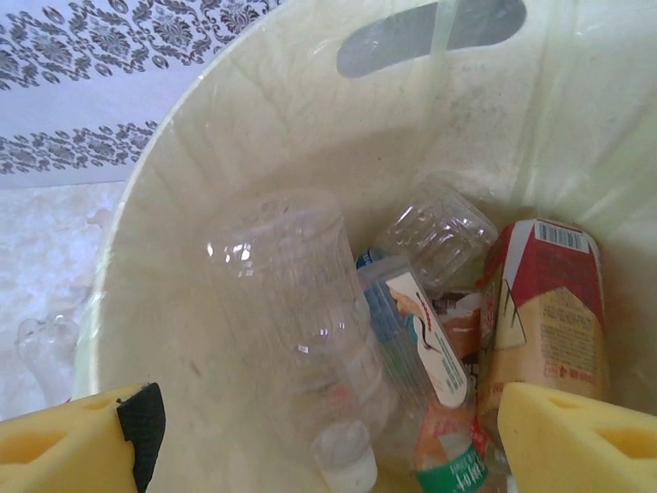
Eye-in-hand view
Ranking pixel <199, 43> and pixel <56, 85> by distance from the camera, which comes out farther? pixel <56, 85>
Please estimate how far pixel <423, 183> lies from pixel <246, 205>. 13.9 centimeters
What's the depth of pixel <223, 26> in this frame? 32.1 centimeters
Quick one: pixel <460, 307> or pixel <246, 205>, which is farther out from the camera? pixel <460, 307>
